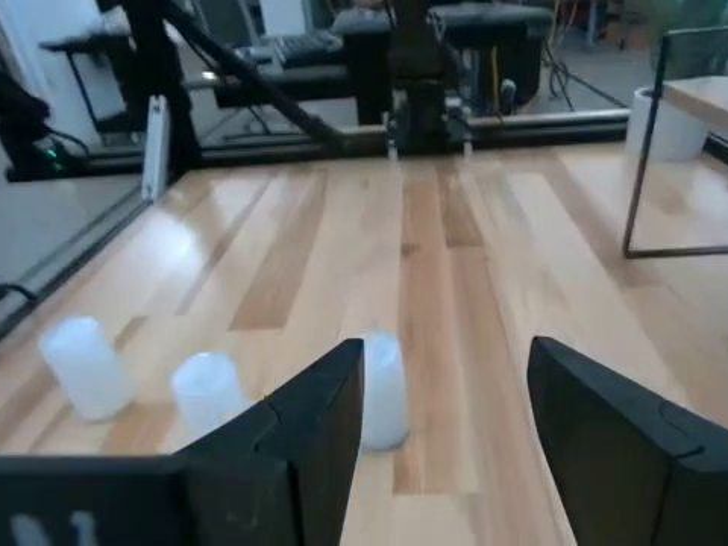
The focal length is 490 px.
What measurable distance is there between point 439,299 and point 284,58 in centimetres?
111.6

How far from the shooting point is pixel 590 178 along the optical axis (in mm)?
586

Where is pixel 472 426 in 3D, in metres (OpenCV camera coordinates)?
(0.063, 0.090, 0.281)

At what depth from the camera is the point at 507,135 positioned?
28.82 inches

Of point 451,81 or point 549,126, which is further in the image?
point 549,126

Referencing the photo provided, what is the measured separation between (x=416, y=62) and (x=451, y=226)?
25.6 cm

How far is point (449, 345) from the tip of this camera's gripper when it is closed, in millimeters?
244

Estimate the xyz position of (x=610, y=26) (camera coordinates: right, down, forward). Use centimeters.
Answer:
(201.8, -201.8, 389.0)

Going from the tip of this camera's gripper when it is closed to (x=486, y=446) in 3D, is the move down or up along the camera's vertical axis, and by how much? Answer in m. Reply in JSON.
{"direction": "down", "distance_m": 0.077}

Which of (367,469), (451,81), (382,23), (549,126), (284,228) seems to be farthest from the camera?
(382,23)

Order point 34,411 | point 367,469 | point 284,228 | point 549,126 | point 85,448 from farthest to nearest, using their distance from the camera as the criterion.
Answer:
1. point 549,126
2. point 284,228
3. point 34,411
4. point 85,448
5. point 367,469

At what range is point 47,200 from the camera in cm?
78.3

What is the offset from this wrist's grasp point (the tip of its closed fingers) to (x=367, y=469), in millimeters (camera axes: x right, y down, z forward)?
(-16, 87, 158)

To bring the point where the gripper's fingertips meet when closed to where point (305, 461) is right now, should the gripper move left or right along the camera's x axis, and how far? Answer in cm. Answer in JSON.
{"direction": "left", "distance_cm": 2.6}

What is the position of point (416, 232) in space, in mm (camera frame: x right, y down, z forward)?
(55, -41, 506)

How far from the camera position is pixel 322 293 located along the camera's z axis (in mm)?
423

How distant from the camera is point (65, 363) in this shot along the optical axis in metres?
0.296

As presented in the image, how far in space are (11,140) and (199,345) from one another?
0.724 m

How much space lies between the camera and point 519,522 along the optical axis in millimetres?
228

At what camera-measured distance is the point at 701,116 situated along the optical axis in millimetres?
300

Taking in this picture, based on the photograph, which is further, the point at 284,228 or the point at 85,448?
the point at 284,228

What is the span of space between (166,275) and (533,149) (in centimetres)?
52.5

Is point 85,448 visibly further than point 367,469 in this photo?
Yes

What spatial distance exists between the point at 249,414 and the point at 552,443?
0.055 m

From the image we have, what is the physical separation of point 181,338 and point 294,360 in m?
0.100

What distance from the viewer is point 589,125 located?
725 millimetres

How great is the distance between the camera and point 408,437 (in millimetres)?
281
